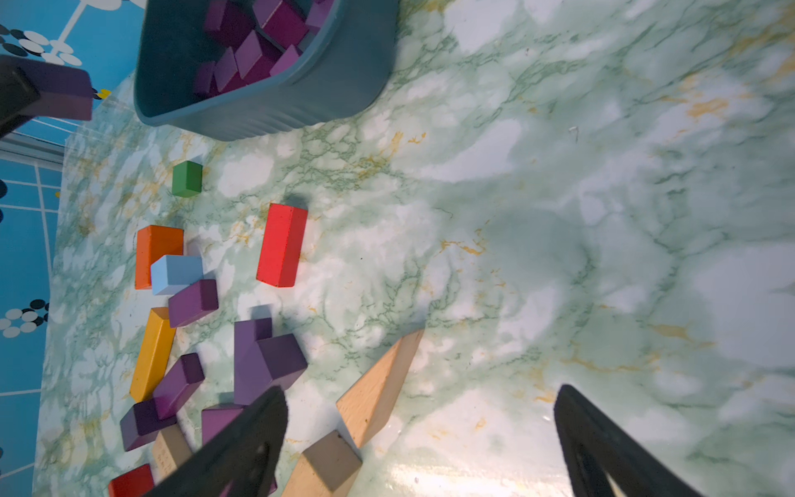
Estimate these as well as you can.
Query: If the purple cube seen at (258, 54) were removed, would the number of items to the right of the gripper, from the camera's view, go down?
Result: No.
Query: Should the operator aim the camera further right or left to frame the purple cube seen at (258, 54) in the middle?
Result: Left.
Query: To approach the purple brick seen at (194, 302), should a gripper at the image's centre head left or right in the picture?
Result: Left.
